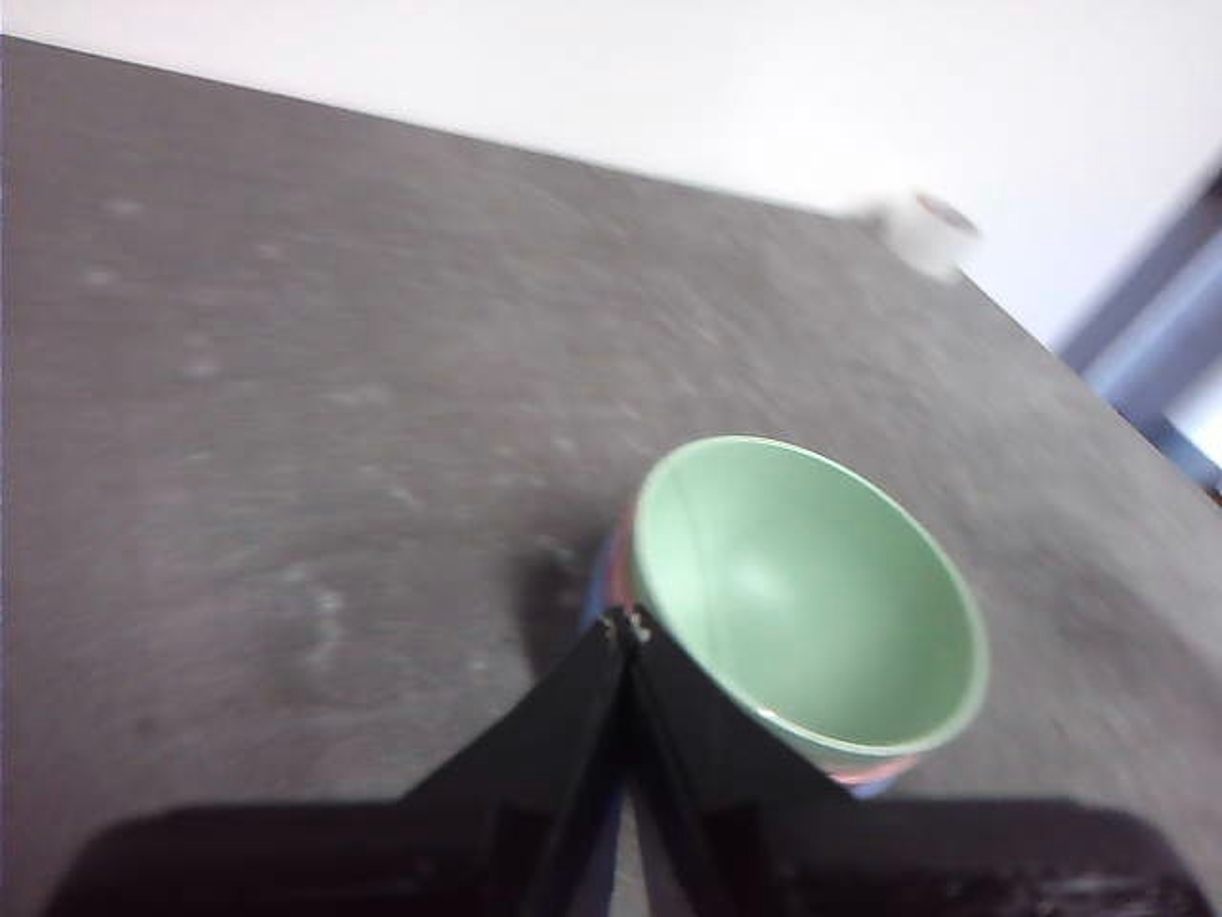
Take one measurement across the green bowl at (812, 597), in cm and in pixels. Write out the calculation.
Actual size ≈ 14.8 cm
Edge pixels: (670, 455), (950, 736)
Size in the image = √((950 - 670)² + (736 - 455)²) = 397 px
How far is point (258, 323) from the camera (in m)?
0.491
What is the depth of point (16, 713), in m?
0.294
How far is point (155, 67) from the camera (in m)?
0.654
